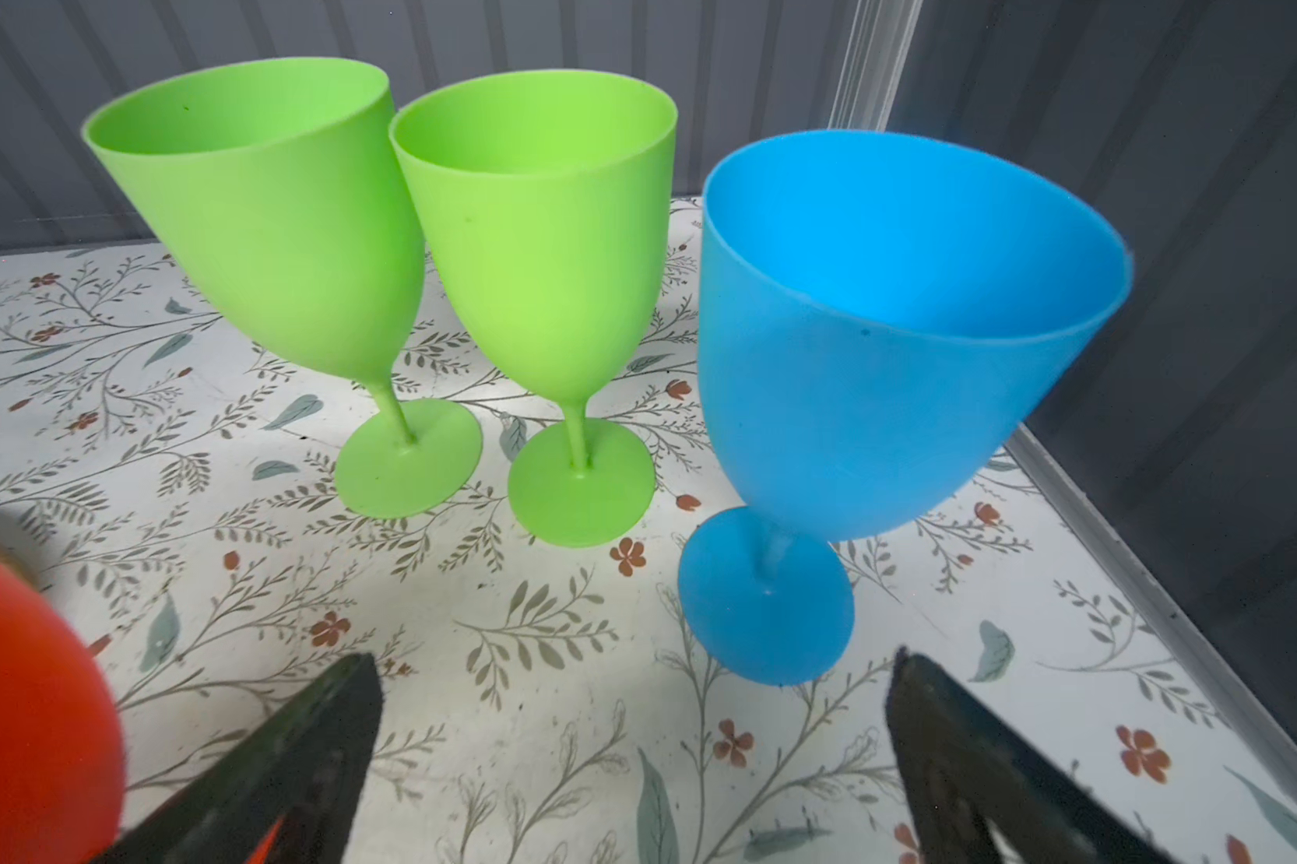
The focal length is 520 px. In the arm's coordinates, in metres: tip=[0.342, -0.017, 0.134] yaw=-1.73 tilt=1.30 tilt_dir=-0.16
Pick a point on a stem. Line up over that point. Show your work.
Stem: pixel (384, 395)
Going straight down, the gripper lands at: (635, 833)
Error right in the picture ≈ -0.119 m
Error up in the picture ≈ 0.140 m
Picture right, in the arm's axes = (cos(yaw), sin(yaw)) = (cos(-1.73), sin(-1.73)) = (-0.159, -0.987)
Picture up, in the arm's axes = (-sin(yaw), cos(yaw)) = (0.987, -0.159)
Move = error right * picture right + error up * picture up = -0.119 * (-0.159, -0.987) + 0.140 * (0.987, -0.159) = (0.157, 0.095) m
Target = tip + move = (0.342, -0.017) + (0.157, 0.095) = (0.499, 0.078) m
Distance to move = sqrt(0.157^2 + 0.095^2) = 0.184 m
Lined up before the move (within 0.02 m)? 0.184 >= 0.02, so no
